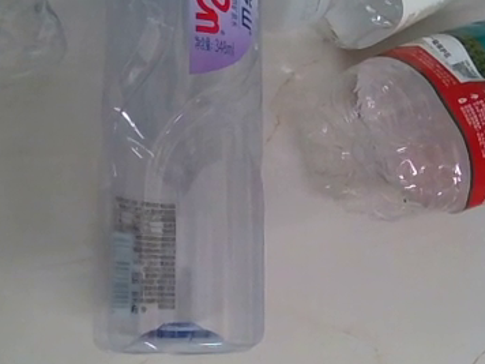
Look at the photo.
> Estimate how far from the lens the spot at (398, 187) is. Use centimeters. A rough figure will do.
approximately 20 cm
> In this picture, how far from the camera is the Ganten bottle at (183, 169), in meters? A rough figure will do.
approximately 0.17 m
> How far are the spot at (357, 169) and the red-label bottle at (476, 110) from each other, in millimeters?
approximately 53 mm
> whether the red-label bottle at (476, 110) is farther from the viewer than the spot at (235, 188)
yep
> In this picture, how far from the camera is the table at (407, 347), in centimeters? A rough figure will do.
approximately 25 cm
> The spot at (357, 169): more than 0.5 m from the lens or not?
nope
